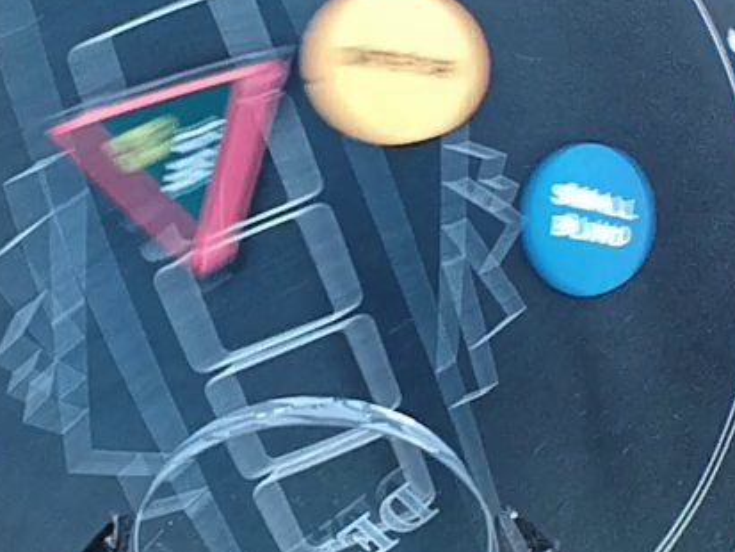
- Could you estimate how far pixel x=251, y=187 is from the camera? Report lengths in millimetres. Number only.
= 170
- Can you tell how far pixel x=419, y=335 is from the camera? Report lengths in millimetres. Number only.
= 185
- How far is pixel x=404, y=4 from where the picture was taken? Report lengths in millimetres. Number only.
= 169
- How far off is pixel x=691, y=105 from pixel x=419, y=335? Report lengths in millimetres. Number only.
= 131
- What's the depth of pixel x=465, y=164 in this frame? Report lengths in millimetres. Number only.
= 181
